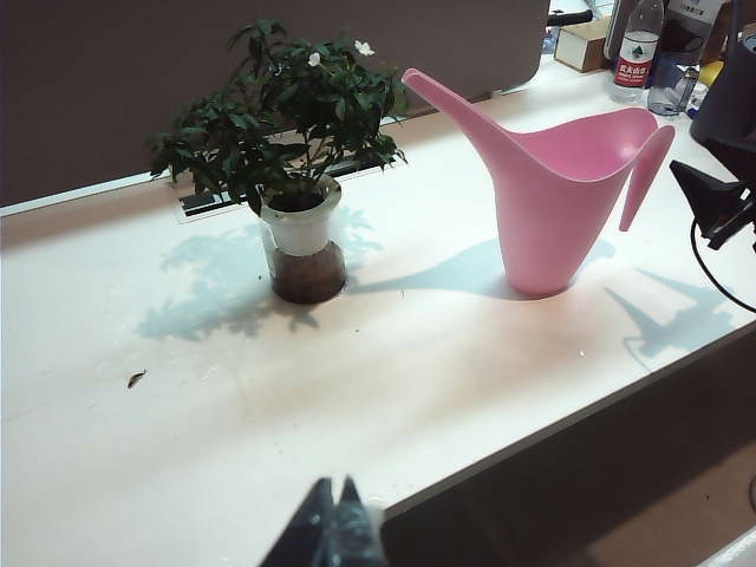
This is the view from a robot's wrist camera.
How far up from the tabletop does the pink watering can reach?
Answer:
roughly 0.277 metres
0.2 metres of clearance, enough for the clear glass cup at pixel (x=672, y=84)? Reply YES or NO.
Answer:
YES
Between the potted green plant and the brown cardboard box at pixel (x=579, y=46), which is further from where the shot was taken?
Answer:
the brown cardboard box
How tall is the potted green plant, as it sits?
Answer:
roughly 0.320 metres
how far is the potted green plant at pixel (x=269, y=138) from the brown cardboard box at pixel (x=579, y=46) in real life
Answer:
roughly 1.011 metres
